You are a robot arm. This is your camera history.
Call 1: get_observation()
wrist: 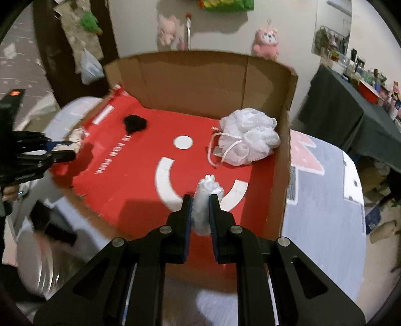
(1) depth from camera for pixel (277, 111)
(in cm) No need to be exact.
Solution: Maybe 23 cm.
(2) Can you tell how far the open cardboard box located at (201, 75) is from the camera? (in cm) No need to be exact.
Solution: Estimated at 24 cm.
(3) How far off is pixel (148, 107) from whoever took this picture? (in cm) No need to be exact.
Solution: The depth is 34 cm.
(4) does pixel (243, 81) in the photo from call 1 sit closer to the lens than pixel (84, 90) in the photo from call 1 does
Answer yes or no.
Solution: Yes
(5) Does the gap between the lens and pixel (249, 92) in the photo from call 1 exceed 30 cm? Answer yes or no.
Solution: No
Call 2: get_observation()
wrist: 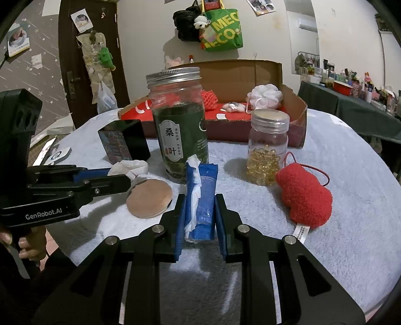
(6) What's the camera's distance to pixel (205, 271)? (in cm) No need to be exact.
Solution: Roughly 9 cm.
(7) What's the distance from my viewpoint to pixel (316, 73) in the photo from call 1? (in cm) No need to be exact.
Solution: Its depth is about 75 cm.
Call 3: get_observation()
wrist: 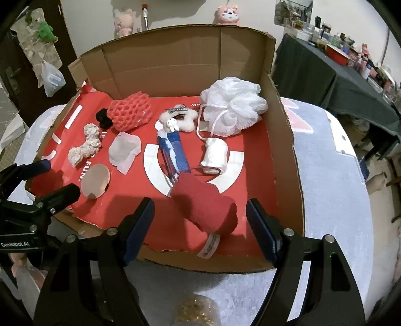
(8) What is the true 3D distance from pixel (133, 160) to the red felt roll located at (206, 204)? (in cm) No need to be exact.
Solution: Estimated: 12 cm.
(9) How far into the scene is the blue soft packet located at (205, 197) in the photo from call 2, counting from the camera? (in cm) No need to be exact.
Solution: The camera is 11 cm from the blue soft packet located at (205, 197) in the photo from call 2.
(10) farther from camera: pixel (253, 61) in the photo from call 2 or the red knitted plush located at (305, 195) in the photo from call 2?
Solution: My answer is pixel (253, 61) in the photo from call 2.
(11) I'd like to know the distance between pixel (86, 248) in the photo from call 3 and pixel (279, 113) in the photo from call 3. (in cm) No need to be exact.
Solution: About 20 cm apart.
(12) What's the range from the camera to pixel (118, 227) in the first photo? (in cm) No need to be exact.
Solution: Somewhere near 17 cm.
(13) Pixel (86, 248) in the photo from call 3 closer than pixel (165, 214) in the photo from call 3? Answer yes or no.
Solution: Yes
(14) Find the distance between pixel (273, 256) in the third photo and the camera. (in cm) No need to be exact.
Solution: Approximately 6 cm.
